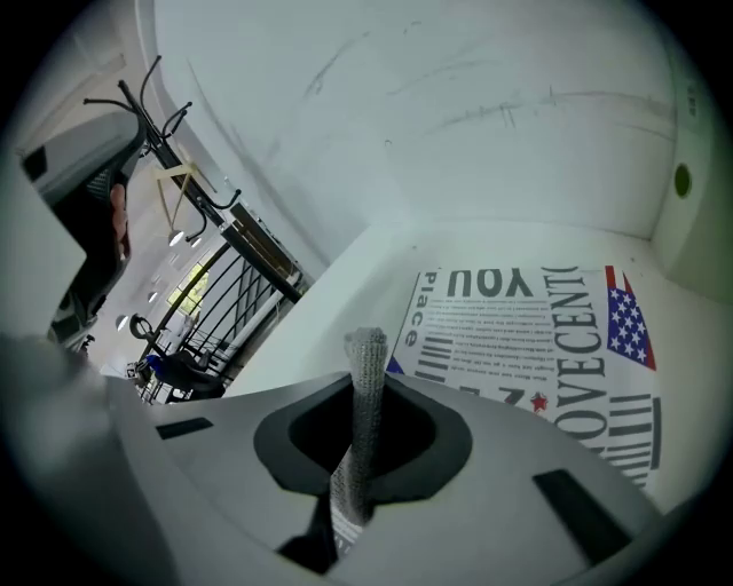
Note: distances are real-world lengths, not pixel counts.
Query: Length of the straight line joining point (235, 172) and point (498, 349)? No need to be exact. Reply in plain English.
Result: It's about 106 cm.
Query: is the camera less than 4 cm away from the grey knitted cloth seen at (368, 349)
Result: No
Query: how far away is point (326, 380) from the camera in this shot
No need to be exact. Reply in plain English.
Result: Maybe 9 cm.
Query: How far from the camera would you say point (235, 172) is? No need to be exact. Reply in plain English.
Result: Close to 61 cm.
